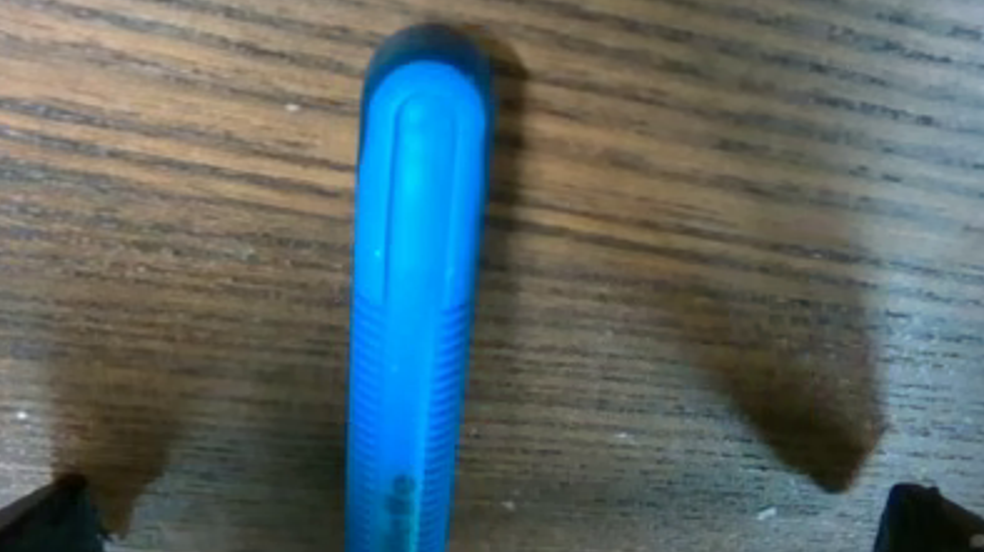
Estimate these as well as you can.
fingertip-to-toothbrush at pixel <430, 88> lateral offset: Left: 0.003 m.
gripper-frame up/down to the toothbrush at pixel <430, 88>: Up: 0.056 m.
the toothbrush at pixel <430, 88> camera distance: 0.058 m.
